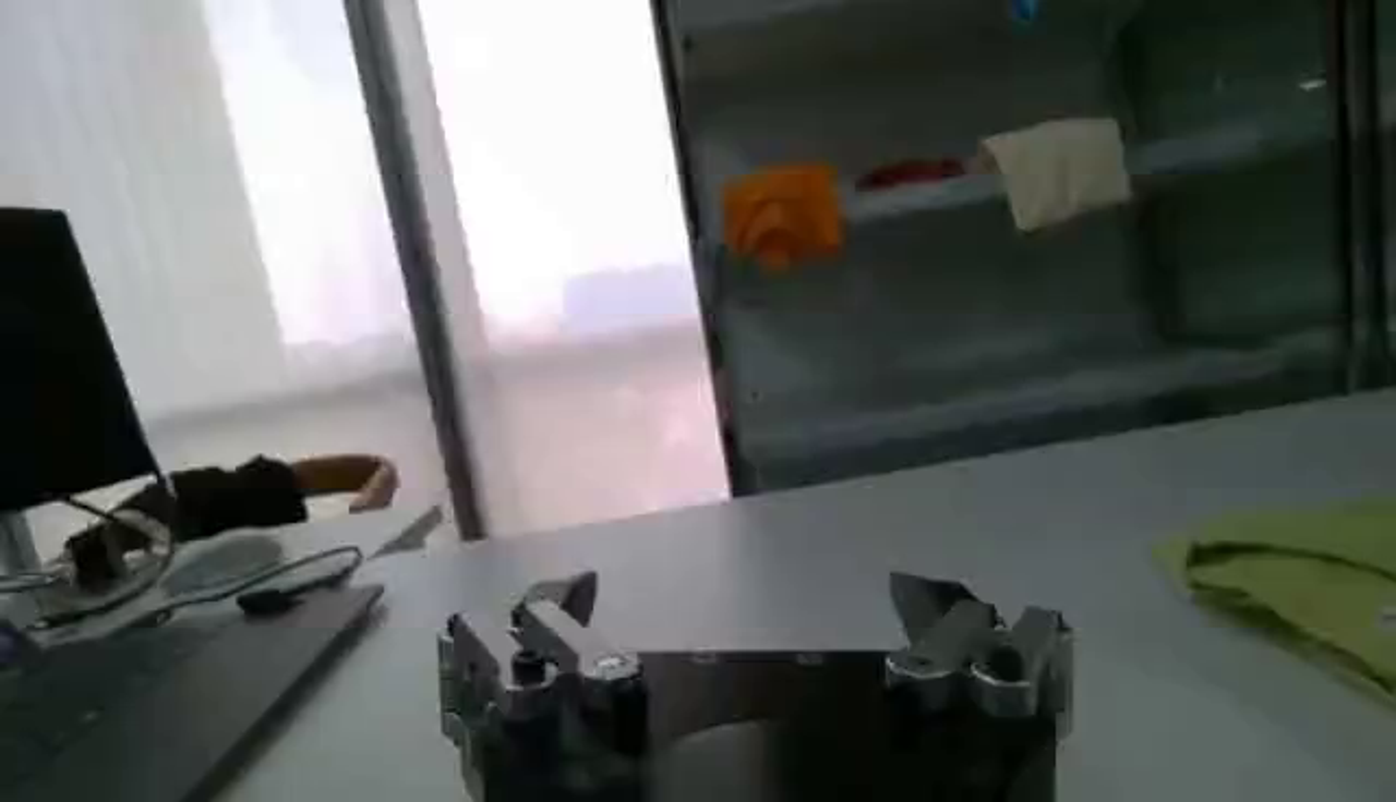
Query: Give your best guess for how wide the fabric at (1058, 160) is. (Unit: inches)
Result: 7.5
